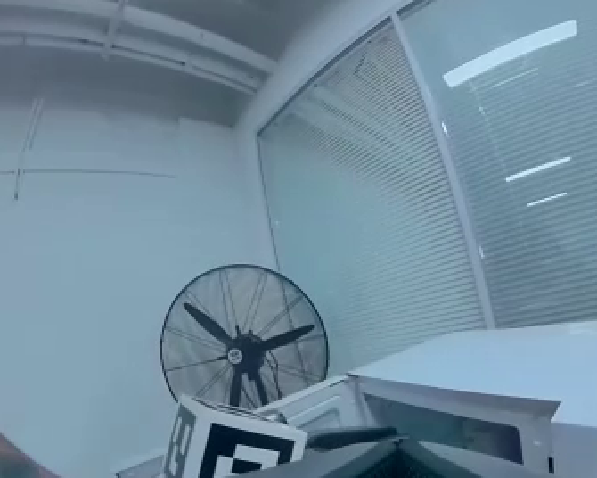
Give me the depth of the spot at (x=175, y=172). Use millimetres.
1743 millimetres
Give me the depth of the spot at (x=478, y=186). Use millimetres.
757 millimetres
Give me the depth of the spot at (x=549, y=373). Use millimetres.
147 millimetres
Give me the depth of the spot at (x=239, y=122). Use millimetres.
2040 millimetres
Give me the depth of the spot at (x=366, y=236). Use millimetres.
1117 millimetres
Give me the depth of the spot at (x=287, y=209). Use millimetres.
1565 millimetres
